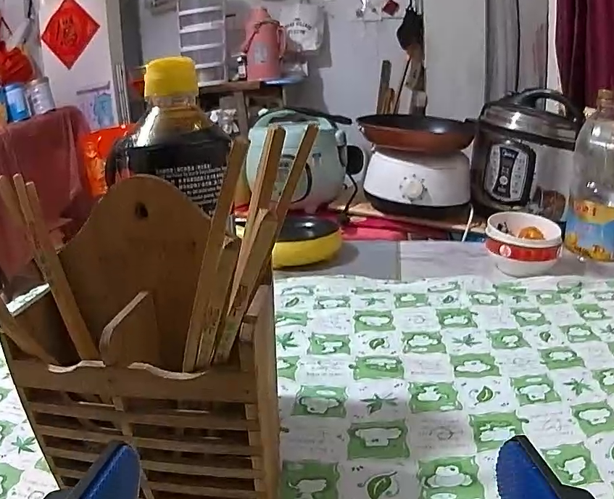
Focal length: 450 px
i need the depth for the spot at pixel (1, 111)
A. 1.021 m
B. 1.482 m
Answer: B
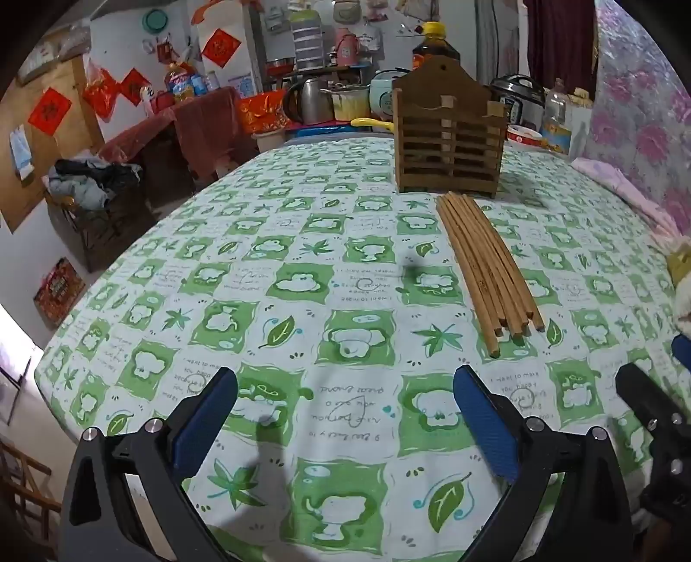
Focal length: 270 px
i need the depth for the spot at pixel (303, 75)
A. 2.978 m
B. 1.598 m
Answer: B
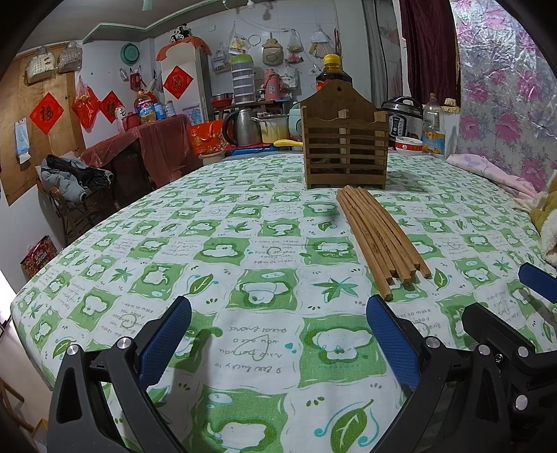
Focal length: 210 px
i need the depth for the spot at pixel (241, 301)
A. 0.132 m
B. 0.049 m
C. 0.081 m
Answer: A
